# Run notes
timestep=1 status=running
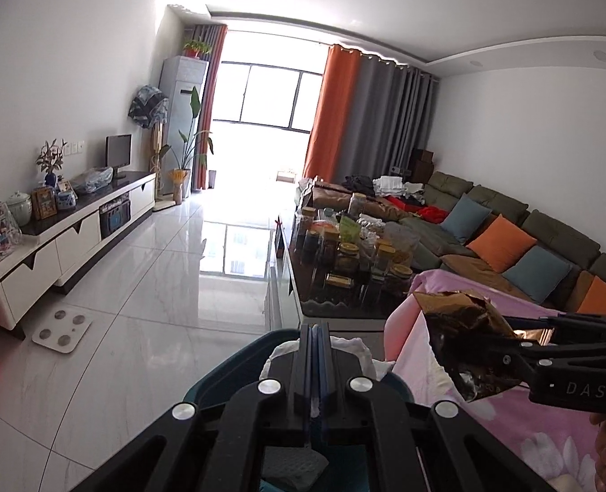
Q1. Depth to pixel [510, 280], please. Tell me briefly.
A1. Pixel [510, 280] lies at roughly 145 cm from the camera.

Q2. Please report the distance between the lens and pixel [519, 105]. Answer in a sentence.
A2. Judging by eye, pixel [519, 105] is 187 cm from the camera.

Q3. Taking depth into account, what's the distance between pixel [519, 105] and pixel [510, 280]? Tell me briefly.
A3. The distance separating pixel [519, 105] and pixel [510, 280] is roughly 191 cm.

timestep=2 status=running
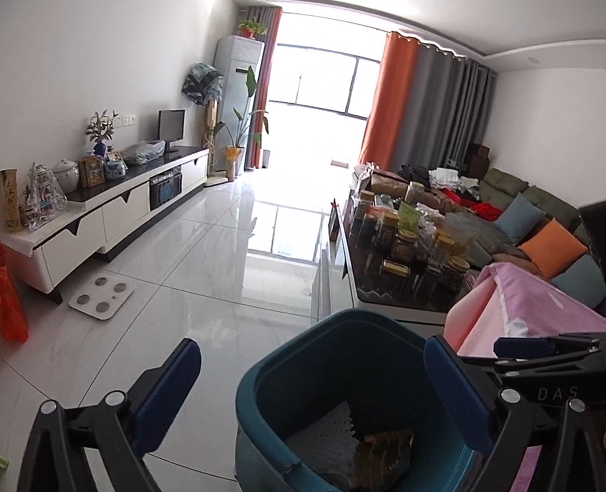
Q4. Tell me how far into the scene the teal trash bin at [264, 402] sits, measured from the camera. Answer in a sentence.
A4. The distance between the lens and the teal trash bin at [264, 402] is 21 cm.

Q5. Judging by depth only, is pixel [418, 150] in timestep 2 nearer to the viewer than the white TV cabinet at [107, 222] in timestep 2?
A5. No.

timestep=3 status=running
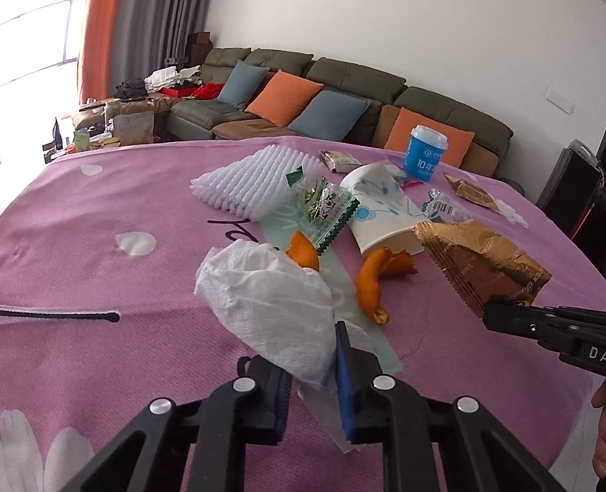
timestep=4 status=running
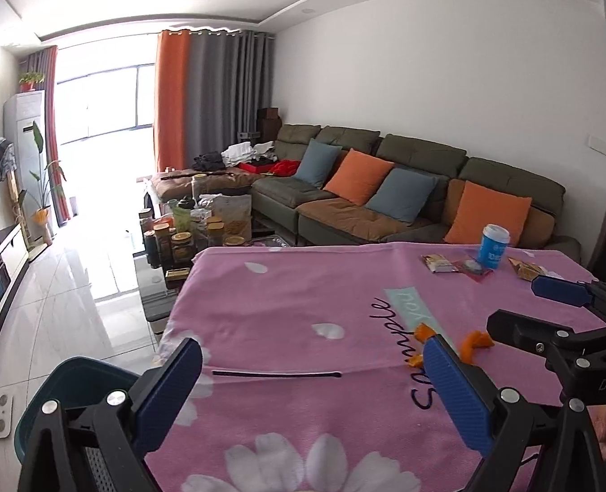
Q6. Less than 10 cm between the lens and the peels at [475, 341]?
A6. No.

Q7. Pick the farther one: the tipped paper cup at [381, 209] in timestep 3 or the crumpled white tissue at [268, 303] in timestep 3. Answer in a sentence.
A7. Between the tipped paper cup at [381, 209] in timestep 3 and the crumpled white tissue at [268, 303] in timestep 3, the object deeper in the scene is the tipped paper cup.

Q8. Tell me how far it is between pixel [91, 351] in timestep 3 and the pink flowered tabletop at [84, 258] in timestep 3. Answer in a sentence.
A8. As the crow flies, pixel [91, 351] in timestep 3 to the pink flowered tabletop at [84, 258] in timestep 3 is 8 cm.

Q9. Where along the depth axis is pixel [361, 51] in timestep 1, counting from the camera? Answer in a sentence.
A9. Pixel [361, 51] in timestep 1 has a depth from the camera of 305 cm.

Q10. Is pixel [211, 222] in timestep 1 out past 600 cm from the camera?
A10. No.

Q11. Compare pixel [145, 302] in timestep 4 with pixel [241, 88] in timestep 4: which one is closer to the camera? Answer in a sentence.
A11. Comparing pixel [145, 302] in timestep 4 with pixel [241, 88] in timestep 4, the nearer to the camera is pixel [145, 302] in timestep 4.

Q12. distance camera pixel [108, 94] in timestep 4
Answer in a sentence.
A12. Seen from the camera, pixel [108, 94] in timestep 4 lies at a depth of 314 cm.

